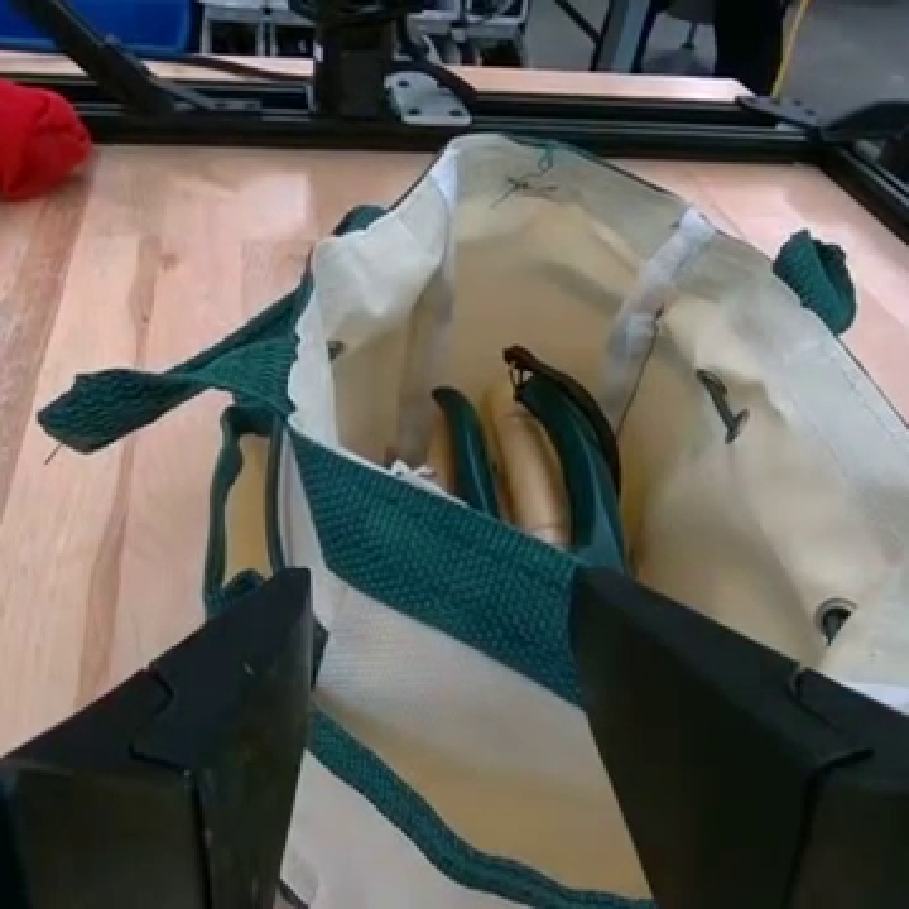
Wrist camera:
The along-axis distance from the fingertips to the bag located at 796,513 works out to 0.07 metres.
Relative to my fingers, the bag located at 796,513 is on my right.
